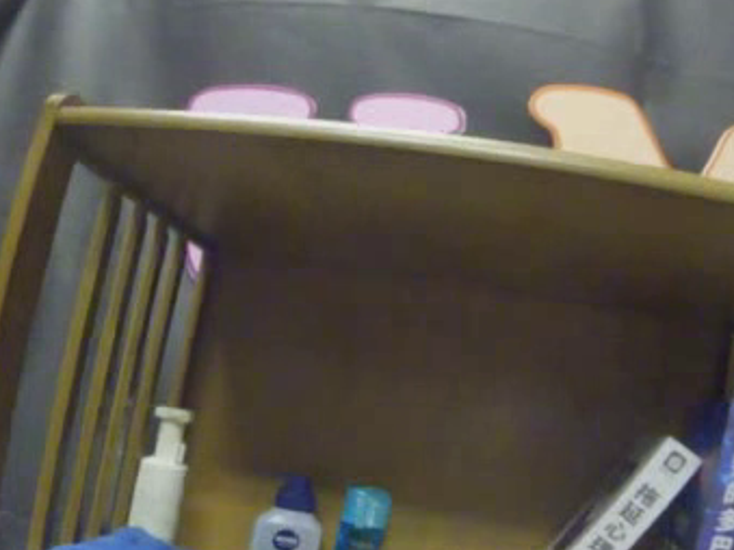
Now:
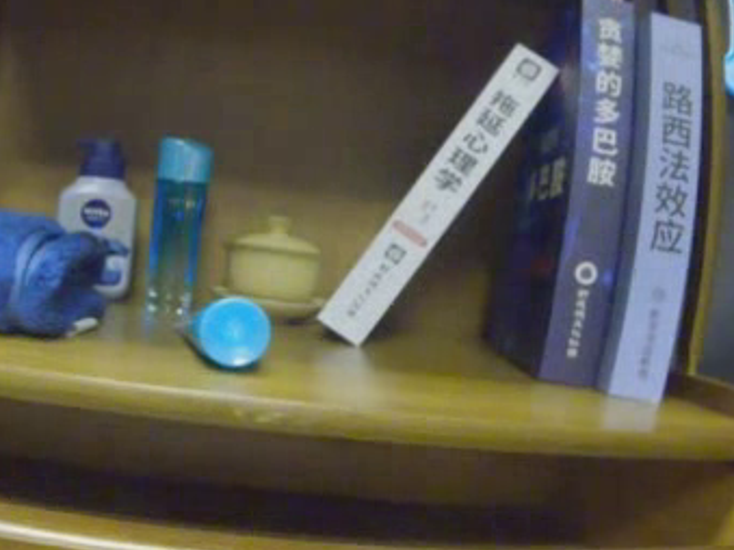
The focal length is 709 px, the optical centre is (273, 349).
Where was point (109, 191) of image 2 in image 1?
[298, 523]
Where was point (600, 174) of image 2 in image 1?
out of view
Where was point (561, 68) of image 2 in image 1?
[704, 460]
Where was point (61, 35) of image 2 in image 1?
[269, 350]
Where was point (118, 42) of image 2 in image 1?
[319, 362]
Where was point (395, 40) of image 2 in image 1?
[571, 370]
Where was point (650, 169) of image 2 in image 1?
out of view
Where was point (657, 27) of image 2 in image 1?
out of view
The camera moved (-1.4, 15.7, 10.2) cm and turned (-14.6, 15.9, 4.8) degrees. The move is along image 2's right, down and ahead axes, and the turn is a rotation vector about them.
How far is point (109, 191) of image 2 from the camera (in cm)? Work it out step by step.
In image 1: (298, 523)
Lens distortion: too large to triangulate
Estimated depth: about 52.3 cm
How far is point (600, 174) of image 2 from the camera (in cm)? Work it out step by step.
In image 1: out of view, so can't triangulate
Estimated depth: about 36.9 cm
